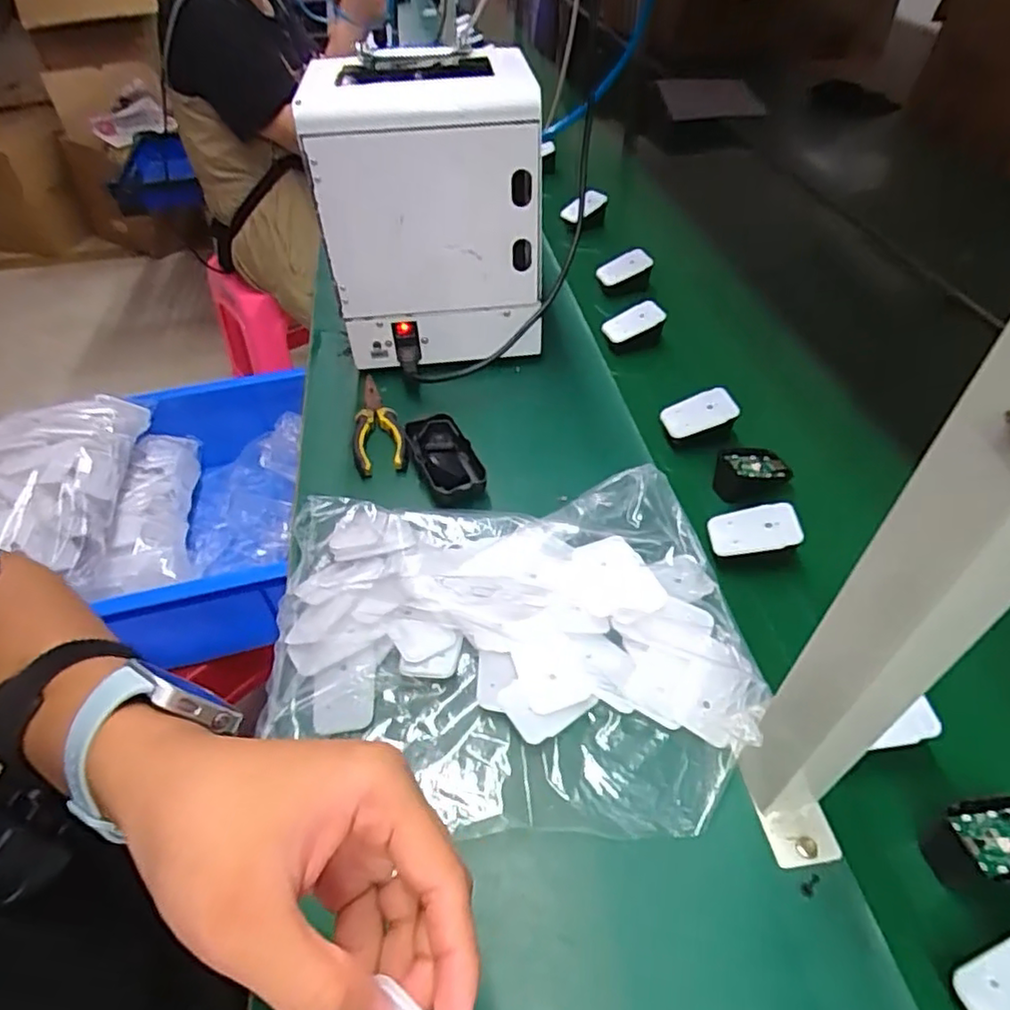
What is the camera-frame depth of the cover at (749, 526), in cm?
52.5
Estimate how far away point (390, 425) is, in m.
0.649
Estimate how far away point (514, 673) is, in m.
0.441
